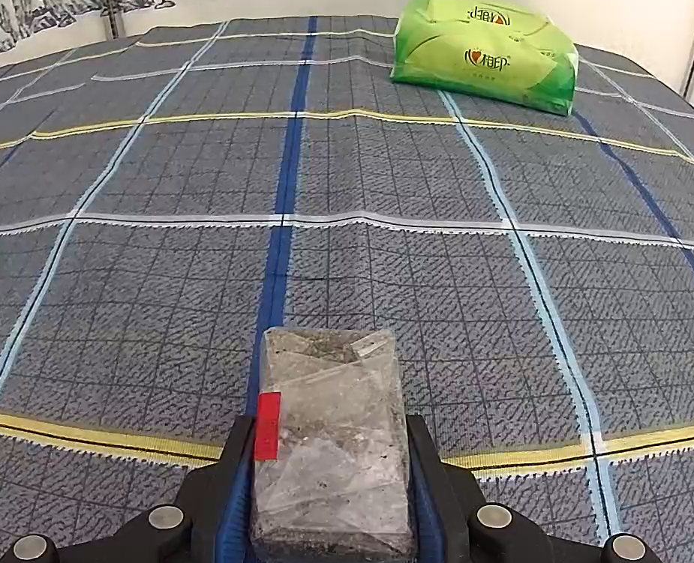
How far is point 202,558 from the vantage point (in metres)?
0.07

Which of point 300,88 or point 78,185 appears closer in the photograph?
point 78,185

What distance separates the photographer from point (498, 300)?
0.17 metres

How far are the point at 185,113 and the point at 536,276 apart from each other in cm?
23.9

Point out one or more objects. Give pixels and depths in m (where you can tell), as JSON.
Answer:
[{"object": "green tissue pack", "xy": [486, 54], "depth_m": 0.282}, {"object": "clear-wrapped grey bar", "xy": [332, 447]}]

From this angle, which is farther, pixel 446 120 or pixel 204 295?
pixel 446 120

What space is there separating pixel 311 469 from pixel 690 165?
351mm

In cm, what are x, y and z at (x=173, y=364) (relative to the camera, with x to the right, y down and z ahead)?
(-5.7, 2.7, 14.3)

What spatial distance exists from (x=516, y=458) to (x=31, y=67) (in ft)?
2.09

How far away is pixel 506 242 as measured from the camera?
192 mm

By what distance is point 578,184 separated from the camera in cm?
23.2

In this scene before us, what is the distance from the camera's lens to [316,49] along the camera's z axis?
0.38 metres

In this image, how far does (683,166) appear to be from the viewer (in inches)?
10.65

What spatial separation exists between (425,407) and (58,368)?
0.13 m

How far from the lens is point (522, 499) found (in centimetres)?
11.3

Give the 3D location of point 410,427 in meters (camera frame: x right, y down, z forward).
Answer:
(0.016, 0.036, 0.109)

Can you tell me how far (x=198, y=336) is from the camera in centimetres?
15.2

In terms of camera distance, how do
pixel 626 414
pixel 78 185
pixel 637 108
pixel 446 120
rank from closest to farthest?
pixel 626 414 → pixel 78 185 → pixel 446 120 → pixel 637 108
